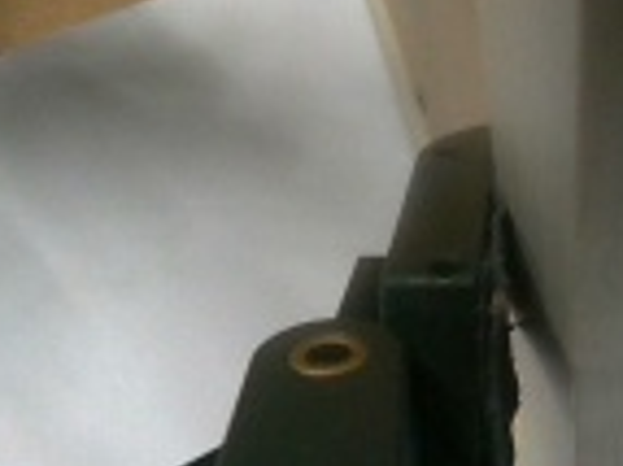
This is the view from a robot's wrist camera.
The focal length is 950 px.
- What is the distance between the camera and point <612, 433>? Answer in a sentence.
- From the lens, point <612, 433> is about 9.0 centimeters away.
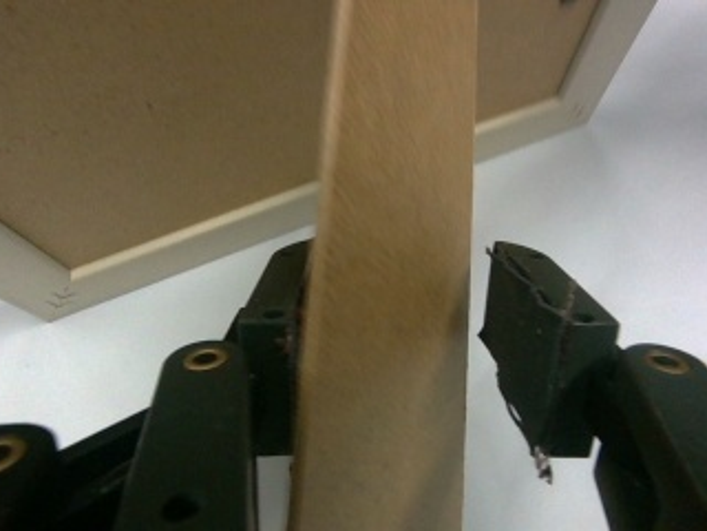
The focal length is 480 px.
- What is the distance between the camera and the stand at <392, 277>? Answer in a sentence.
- From the lens, the stand at <392, 277> is about 7.8 centimeters away.
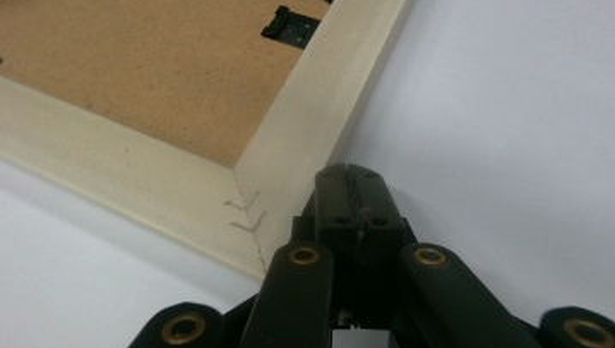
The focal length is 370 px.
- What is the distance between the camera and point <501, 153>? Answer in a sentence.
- From the lens, point <501, 153> is about 13.7 centimeters away.
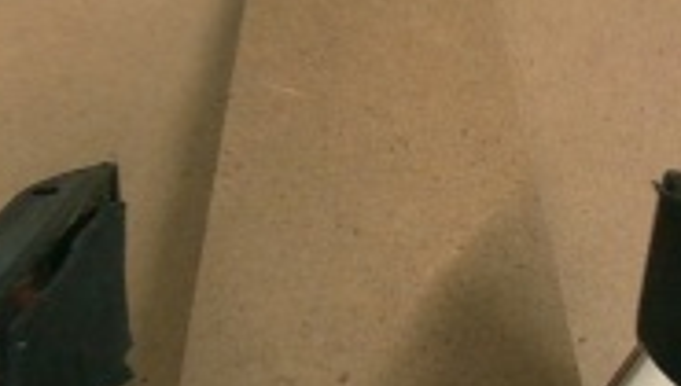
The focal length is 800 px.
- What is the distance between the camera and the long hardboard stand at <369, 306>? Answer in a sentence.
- From the lens, the long hardboard stand at <369, 306> is about 9.8 centimeters away.
